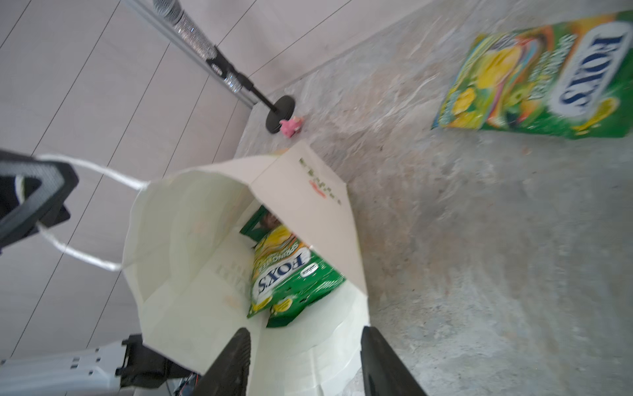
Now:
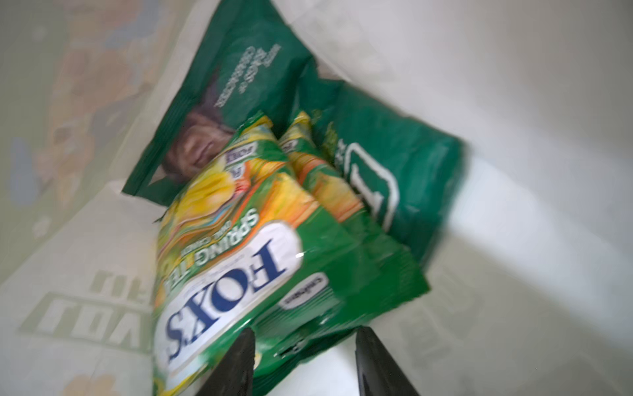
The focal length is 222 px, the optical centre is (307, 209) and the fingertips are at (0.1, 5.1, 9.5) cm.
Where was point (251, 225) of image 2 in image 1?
[295, 248]
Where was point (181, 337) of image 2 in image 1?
[264, 285]
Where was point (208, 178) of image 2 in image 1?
[279, 229]
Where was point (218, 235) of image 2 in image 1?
[282, 251]
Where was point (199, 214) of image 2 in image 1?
[275, 243]
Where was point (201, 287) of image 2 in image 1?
[274, 268]
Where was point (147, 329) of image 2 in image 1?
[248, 287]
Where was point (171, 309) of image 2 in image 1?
[261, 276]
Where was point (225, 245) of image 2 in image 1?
[284, 255]
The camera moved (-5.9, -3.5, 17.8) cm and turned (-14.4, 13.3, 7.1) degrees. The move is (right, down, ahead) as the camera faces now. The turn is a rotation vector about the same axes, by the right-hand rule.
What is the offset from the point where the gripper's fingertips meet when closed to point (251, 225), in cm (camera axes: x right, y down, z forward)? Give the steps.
Match in image 1: (295, 248)
Lens distortion: small, but non-square pixels can throw off triangulation
Depth by eye ≈ 13.2 cm
Right of the camera = (x - centre x) · depth / focal length = (251 - 307) · 13.2 / 222 = -3.3 cm
Down from the camera = (y - centre y) · depth / focal length = (225 - 209) · 13.2 / 222 = 1.0 cm
From the fingertips = (right, down, depth) - fingertips = (-3.3, 1.0, 13.2) - (0.1, 5.1, 9.5) = (-3.4, -4.1, 3.7) cm
Would the fingertips close on that exact spot? no
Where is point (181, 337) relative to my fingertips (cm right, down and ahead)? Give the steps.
Match in image 1: (264, 285)
Lens distortion: small
Without the rotation = (264, 285) rotated by (14.4, -13.3, -7.1) degrees = (218, 237)
Shift in y = 237 - 337 = -100 px
Pixels from centre = 237 - 209 = 28 px
Depth = (focal length · move down - pixels from centre · move ahead) / shift = (222 · (-3.5) - 28 · 17.8) / (-100) = (-777 - 498.4) / (-100) = -1275.4 / (-100) = 12.8 cm
Right of the camera ≈ -7.3 cm
Down from the camera ≈ 6.9 cm
From the fingertips = (right, down, depth) - fingertips = (-7.3, 6.9, 12.8) - (0.1, 5.1, 9.5) = (-7.4, 1.8, 3.3) cm
Would the fingertips close on that exact spot? no
